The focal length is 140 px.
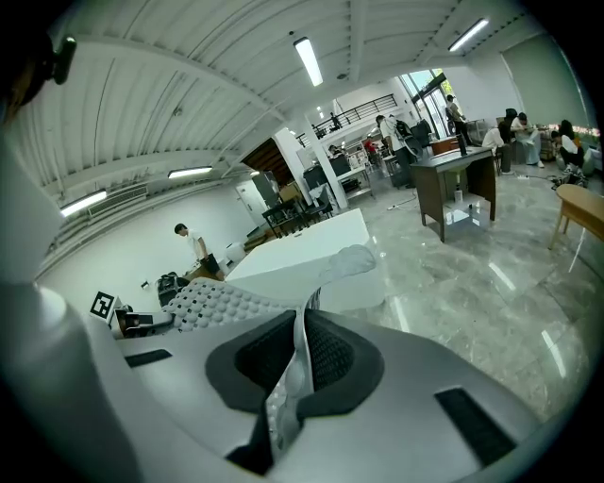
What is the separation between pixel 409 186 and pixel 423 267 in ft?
8.602

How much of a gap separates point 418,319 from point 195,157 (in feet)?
13.363

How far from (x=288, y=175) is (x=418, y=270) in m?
4.938

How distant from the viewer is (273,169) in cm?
477.0

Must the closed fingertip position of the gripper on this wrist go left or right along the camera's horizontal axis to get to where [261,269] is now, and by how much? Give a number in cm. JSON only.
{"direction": "left", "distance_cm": 31.9}

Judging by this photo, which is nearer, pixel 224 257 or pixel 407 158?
pixel 407 158

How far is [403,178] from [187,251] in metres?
5.492

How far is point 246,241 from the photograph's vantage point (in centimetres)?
491.8

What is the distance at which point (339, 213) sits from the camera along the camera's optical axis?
327.1 cm

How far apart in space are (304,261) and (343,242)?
0.952 feet

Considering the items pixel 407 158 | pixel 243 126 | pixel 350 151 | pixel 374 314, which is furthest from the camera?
pixel 350 151

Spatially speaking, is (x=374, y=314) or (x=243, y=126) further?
(x=243, y=126)

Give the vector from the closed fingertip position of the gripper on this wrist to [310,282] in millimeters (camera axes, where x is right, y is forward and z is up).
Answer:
(83, 918, -276)

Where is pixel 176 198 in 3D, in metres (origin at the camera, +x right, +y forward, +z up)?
(-3.252, 3.015, 1.049)

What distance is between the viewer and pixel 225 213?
175.89 inches

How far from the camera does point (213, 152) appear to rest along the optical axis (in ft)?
9.260

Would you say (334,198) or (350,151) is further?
(350,151)

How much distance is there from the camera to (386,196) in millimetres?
2867

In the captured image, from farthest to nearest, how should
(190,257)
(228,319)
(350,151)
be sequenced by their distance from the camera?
(350,151) → (190,257) → (228,319)

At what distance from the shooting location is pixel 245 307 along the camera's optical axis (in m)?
0.332

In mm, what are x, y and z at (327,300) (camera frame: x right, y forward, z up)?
(220, 1083, -504)

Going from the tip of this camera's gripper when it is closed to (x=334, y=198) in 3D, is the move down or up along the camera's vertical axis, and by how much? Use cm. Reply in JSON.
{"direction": "up", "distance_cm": 106.4}

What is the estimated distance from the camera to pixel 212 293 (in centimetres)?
33.5

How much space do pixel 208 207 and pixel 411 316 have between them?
16.476ft

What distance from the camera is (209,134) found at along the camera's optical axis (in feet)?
7.170

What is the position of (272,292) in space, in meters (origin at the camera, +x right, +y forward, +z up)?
(-0.245, 1.211, -0.490)

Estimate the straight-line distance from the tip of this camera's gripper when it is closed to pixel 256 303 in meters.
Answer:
0.288
